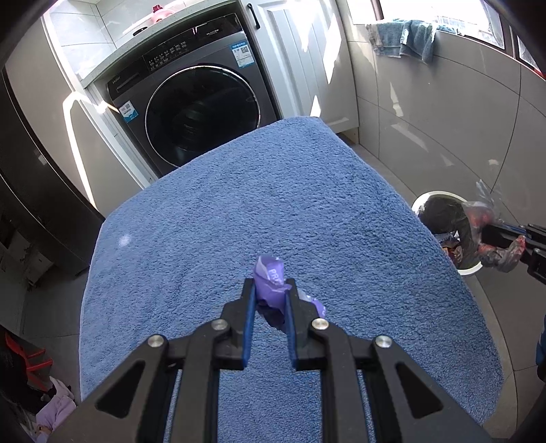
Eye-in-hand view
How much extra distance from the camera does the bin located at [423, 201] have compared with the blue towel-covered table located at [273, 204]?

16.1cm

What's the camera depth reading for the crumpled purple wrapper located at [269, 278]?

11.2cm

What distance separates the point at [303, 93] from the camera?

78.5cm

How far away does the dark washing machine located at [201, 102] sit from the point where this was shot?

67.1cm

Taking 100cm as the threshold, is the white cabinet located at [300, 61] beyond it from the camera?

No

